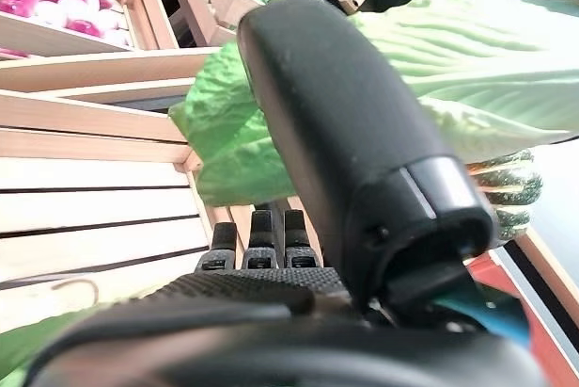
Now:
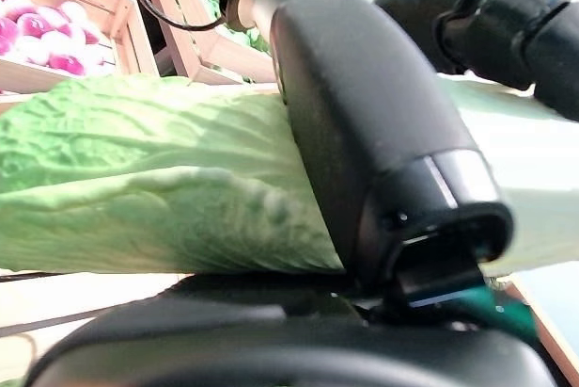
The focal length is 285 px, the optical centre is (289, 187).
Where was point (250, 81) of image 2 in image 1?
hidden
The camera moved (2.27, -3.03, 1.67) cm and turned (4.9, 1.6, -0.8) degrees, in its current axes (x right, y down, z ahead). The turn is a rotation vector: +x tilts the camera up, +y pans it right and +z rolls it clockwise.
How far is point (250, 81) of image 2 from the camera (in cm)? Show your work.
In image 1: hidden, so can't triangulate
Depth by eye ≈ 66.7 cm
